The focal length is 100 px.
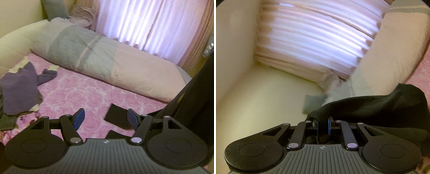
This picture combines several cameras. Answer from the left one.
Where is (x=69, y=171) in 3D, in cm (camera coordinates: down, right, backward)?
(4.1, -1.8, -3.5)

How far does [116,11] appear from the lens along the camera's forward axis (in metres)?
1.404

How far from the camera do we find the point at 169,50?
158.0 centimetres

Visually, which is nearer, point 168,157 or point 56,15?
point 168,157

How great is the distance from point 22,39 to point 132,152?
1.127 metres

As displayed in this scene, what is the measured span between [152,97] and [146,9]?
4.733 feet

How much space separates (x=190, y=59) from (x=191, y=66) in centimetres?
16.6

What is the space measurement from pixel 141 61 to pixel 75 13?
1.416 m

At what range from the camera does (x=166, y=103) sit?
819 millimetres

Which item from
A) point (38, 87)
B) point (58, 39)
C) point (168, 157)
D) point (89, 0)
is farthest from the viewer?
point (89, 0)

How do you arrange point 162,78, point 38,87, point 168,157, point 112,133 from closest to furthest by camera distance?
point 168,157
point 112,133
point 38,87
point 162,78

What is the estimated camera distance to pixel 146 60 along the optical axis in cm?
107.0

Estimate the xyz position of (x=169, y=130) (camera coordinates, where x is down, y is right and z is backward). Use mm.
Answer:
(33, 48, -65)

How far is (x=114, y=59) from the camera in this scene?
88.1 centimetres

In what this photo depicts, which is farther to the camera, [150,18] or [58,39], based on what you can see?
[150,18]

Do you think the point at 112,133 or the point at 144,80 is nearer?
the point at 112,133

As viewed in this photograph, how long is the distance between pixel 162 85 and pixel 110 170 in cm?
91.5

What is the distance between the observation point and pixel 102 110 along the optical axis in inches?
24.80

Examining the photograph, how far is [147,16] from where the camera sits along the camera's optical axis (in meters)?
1.327

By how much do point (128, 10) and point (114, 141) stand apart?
1.846 meters

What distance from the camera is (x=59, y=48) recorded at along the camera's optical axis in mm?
773

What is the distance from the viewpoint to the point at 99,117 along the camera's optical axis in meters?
0.588

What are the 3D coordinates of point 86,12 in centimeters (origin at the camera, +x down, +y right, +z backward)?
(-125.1, -35.0, -141.1)
